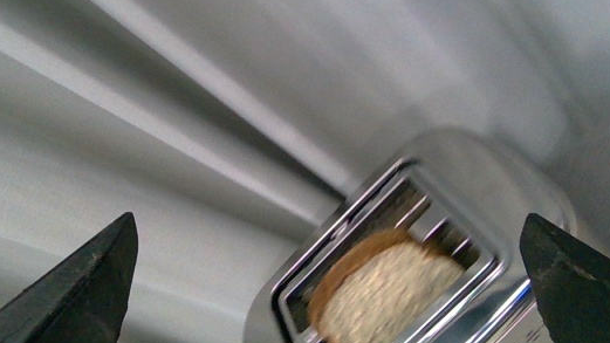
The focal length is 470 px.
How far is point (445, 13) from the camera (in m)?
0.386
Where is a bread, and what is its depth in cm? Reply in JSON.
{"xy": [384, 296], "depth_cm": 30.3}
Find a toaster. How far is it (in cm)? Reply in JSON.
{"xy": [432, 303], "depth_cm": 28.6}
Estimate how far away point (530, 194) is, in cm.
28.2
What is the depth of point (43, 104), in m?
0.353
